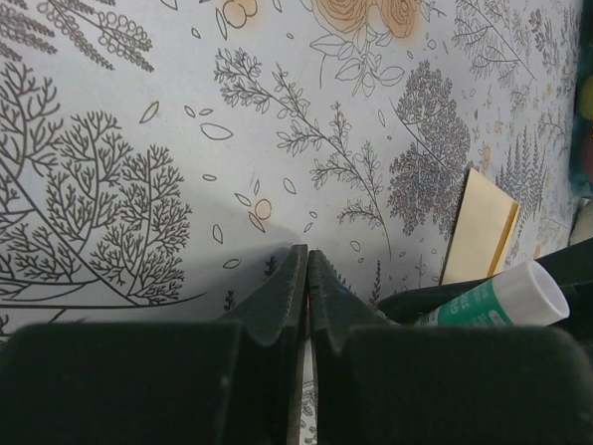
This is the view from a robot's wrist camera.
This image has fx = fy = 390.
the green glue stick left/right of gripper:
right
